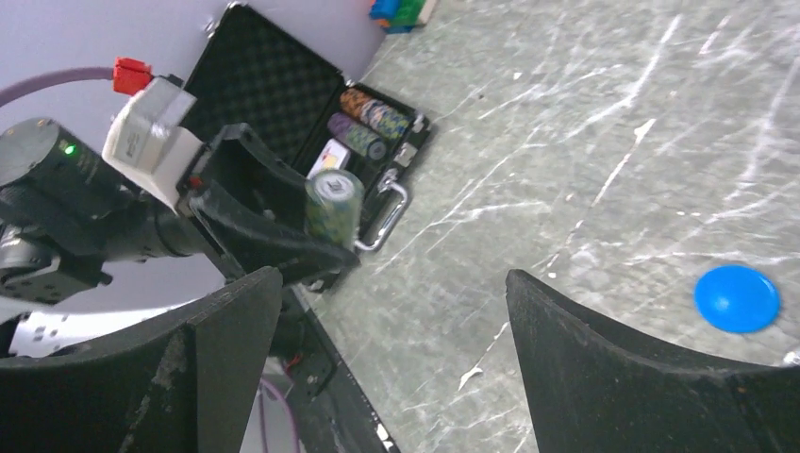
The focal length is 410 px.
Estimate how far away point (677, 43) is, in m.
0.391
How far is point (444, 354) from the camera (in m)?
0.453
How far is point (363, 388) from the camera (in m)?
0.513
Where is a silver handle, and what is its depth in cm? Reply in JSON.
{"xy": [368, 247], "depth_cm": 57.1}
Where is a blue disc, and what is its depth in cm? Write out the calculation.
Location: (737, 301)
Edges: (737, 265), (737, 332)
Size in pixels = 332 - 265 = 67 px
True size: about 5.0 cm
Distance = focal length * true size / size in pixels = 410 * 5.0 / 67 = 30.6 cm
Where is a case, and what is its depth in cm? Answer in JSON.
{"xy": [262, 84], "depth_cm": 65.6}
